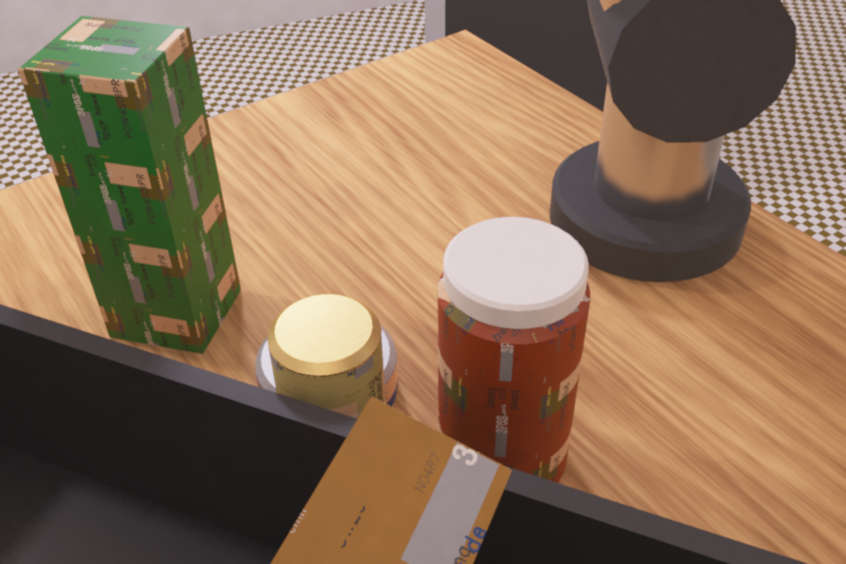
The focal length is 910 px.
Planning a pinch grasp on the box at (137, 176): how wide is it in millimeters? Just the number.
Answer: 92
What's the overall length of the box at (137, 176) in millimeters? Just the number.
Answer: 209
Ranking the box at (137, 176) and the jar by distance from the camera, which comes out farther?
Answer: box
